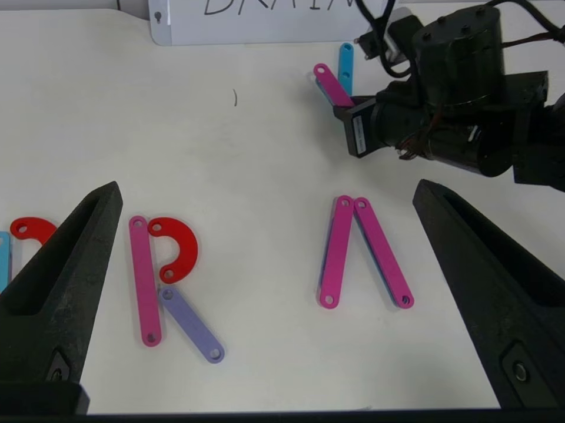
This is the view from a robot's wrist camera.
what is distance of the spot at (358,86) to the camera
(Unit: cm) 55.2 cm.
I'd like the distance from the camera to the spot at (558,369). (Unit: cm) Close to 7.4 cm.
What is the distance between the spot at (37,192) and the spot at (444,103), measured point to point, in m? About 0.403 m, straight-line.
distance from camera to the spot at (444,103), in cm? About 34.8 cm from the camera.
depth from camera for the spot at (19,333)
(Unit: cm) Maybe 6.6 cm.
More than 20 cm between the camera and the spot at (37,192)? Yes
